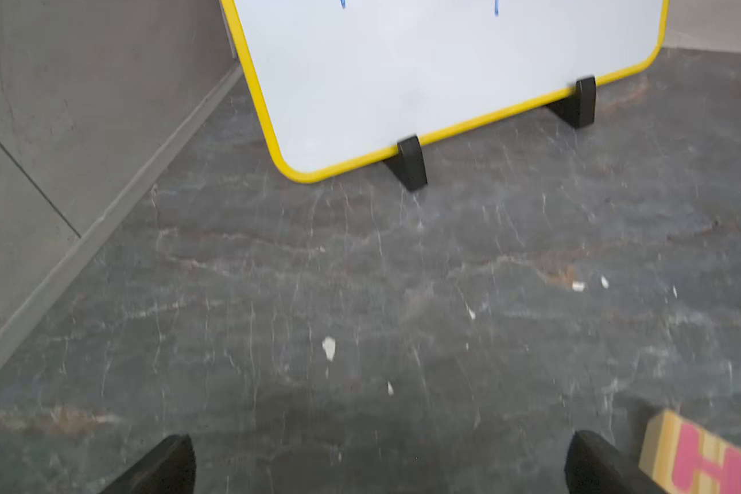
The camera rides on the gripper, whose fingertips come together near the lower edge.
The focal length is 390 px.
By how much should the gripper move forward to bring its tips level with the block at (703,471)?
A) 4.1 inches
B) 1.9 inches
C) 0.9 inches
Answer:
C
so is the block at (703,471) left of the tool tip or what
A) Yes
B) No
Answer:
B
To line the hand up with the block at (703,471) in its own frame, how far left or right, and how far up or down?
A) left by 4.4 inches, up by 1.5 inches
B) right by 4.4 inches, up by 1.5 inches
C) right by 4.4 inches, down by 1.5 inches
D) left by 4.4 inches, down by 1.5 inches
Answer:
C
